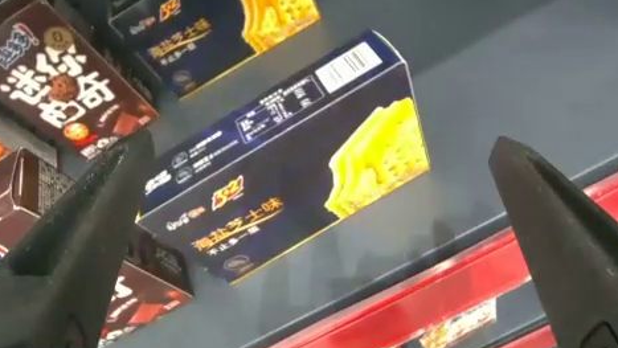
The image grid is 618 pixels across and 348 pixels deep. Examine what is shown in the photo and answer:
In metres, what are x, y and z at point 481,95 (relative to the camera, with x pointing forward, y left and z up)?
(0.321, -0.126, 0.057)

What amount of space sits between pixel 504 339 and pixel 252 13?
560 mm

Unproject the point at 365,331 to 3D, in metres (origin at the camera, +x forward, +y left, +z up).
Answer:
(0.280, -0.037, -0.101)

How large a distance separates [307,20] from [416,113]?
0.212 meters

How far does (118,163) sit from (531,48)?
32.2cm

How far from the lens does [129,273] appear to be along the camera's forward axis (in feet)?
0.849

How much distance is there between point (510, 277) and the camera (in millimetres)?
281

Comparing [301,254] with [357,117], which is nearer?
[357,117]

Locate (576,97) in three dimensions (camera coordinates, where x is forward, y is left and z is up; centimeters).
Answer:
(29.7, -17.9, 5.1)

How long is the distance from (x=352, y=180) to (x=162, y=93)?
0.265 metres

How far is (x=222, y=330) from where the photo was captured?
294mm

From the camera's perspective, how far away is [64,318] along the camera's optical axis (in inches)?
2.99

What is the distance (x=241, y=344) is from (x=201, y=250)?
7.3 cm

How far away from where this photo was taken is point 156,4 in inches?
13.86

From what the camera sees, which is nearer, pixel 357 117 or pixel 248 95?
pixel 357 117

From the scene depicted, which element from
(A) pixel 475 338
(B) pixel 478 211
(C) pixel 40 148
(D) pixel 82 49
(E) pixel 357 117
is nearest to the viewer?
(E) pixel 357 117

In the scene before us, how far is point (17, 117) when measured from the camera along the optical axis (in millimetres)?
405

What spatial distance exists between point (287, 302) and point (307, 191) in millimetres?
81

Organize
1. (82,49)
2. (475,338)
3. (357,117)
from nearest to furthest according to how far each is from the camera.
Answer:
(357,117) → (82,49) → (475,338)

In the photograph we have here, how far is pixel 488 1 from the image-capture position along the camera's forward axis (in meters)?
0.365

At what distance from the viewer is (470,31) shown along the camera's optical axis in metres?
0.356

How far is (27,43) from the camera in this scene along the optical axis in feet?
1.061

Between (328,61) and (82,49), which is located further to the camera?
(82,49)
